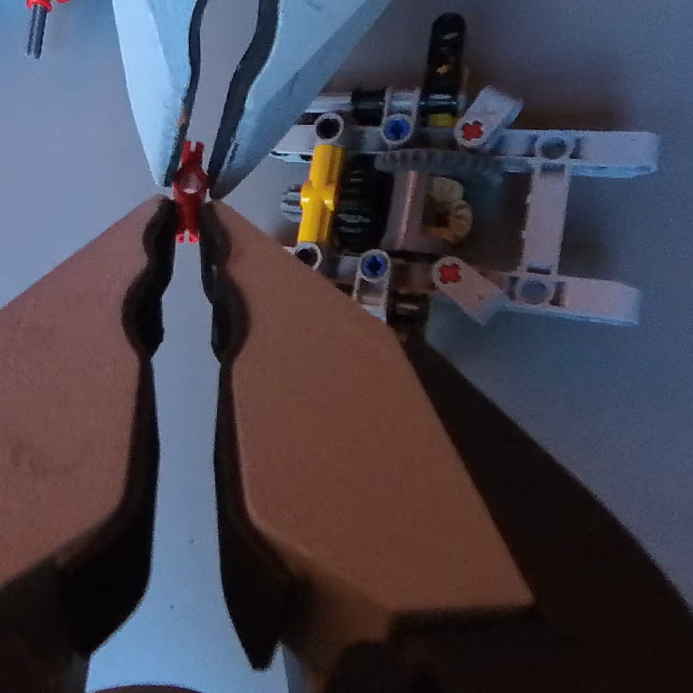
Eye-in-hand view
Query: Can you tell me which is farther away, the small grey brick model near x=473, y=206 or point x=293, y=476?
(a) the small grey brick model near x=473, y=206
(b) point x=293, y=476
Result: (a)
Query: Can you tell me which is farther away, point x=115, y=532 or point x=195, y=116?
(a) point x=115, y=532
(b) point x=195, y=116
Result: (b)
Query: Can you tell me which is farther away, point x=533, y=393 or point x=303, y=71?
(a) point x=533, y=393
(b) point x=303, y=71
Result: (a)
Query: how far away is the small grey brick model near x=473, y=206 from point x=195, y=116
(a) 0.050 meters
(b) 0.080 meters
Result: (b)
